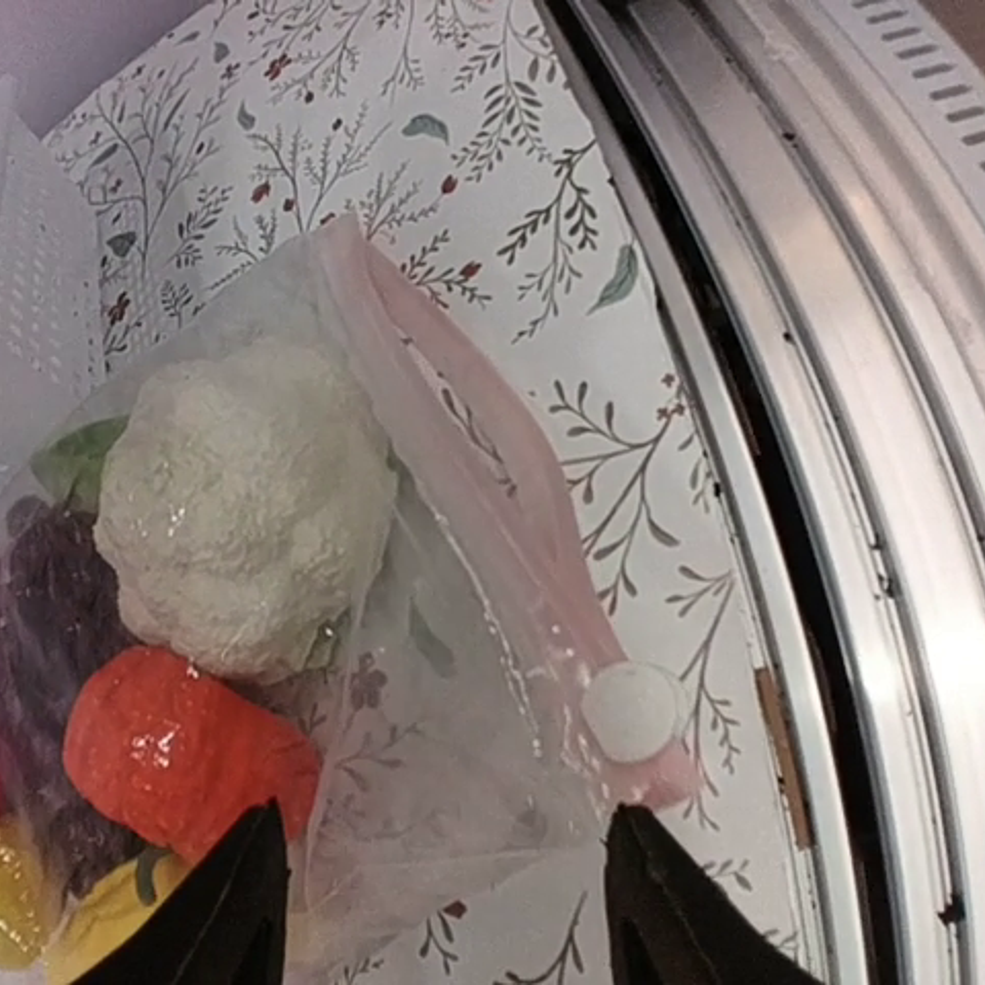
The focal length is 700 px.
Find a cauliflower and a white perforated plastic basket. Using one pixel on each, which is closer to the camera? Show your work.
Cauliflower: at (247, 497), depth: about 18.5 cm
White perforated plastic basket: at (5, 296), depth: about 24.3 cm
Comparison: 18.5 < 24.3
Answer: cauliflower
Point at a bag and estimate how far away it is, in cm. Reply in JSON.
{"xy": [306, 538], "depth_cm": 19.1}
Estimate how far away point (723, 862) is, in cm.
16.1
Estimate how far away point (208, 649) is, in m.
0.184
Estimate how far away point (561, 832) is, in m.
0.184
